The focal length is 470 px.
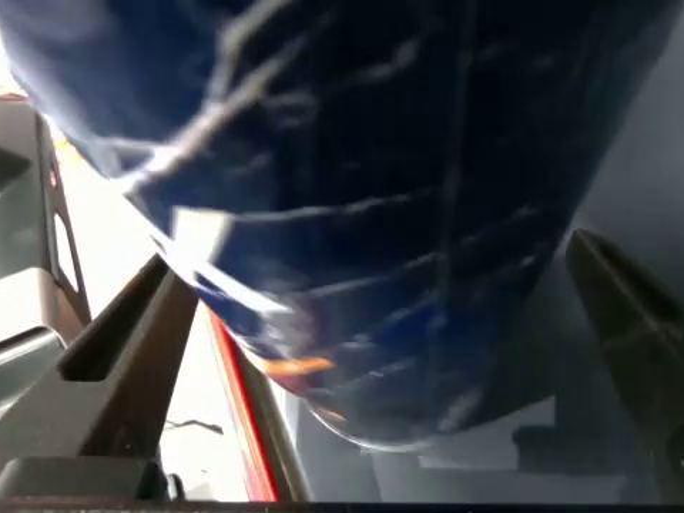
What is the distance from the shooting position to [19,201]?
0.394m

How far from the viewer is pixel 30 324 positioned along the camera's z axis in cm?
32.3

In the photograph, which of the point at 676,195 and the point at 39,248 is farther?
the point at 39,248

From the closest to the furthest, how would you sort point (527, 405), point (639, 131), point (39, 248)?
point (527, 405)
point (639, 131)
point (39, 248)

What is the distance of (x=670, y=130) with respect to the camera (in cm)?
21.4

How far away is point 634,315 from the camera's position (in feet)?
0.294

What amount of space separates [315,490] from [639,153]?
0.203 meters

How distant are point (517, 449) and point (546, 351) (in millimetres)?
38

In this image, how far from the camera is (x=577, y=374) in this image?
6.64 inches

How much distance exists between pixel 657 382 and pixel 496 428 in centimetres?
8.8

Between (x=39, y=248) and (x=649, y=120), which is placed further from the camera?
(x=39, y=248)

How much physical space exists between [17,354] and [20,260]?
0.077m

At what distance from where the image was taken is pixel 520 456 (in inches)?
6.20

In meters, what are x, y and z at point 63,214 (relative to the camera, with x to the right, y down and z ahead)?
(-0.244, -0.037, 0.416)

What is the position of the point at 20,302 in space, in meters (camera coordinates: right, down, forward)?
(-0.224, 0.032, 0.332)

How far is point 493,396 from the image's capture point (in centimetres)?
16.8

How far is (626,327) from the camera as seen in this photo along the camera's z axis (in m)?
0.093

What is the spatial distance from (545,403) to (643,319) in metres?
0.089

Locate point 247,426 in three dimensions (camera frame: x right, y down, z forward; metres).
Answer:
(-0.035, 0.063, 0.174)

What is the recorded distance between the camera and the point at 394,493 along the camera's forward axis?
156 millimetres

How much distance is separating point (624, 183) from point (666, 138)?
0.107 feet

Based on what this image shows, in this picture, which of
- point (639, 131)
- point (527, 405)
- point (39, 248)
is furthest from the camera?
point (39, 248)
